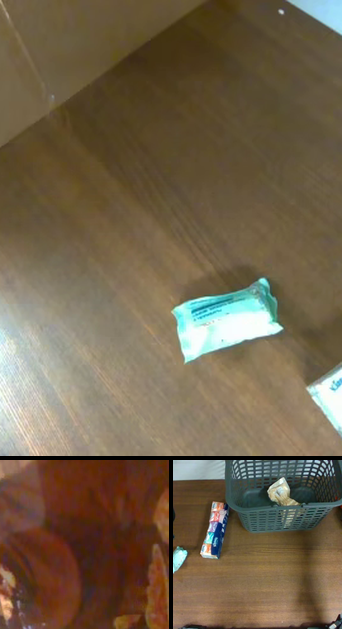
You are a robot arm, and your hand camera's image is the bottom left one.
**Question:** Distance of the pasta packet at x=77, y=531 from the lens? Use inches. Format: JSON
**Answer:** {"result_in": 1.7}

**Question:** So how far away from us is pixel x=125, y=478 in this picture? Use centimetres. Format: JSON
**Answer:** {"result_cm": 4.3}

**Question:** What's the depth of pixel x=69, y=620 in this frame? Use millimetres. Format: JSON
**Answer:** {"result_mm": 49}

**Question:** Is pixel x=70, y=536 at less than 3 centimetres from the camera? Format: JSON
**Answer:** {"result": false}

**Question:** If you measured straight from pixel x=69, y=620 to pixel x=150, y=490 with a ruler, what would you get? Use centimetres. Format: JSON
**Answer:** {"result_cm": 2.0}

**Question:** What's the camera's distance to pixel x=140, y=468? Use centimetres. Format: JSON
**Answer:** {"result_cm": 4.3}

